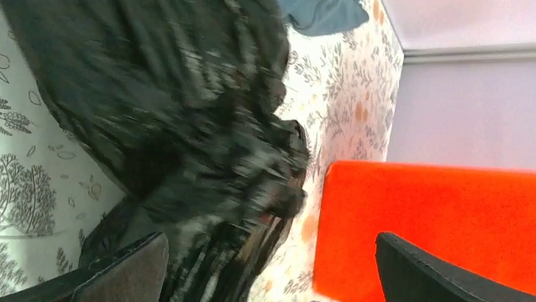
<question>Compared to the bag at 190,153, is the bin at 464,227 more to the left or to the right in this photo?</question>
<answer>right</answer>
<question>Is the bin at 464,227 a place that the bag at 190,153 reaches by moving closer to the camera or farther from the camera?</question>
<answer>farther</answer>
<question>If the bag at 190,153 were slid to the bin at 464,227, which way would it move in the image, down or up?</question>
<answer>down</answer>
